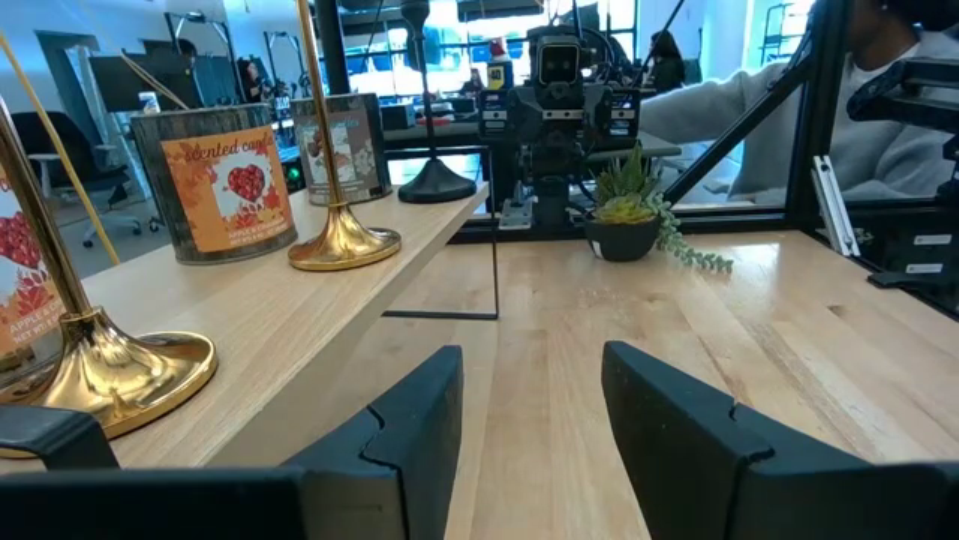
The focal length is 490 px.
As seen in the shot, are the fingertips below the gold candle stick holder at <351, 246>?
yep
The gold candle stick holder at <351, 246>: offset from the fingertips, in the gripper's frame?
8.5 centimeters left, 2.3 centimeters down, 16.6 centimeters forward
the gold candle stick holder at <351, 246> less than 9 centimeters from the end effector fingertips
nope
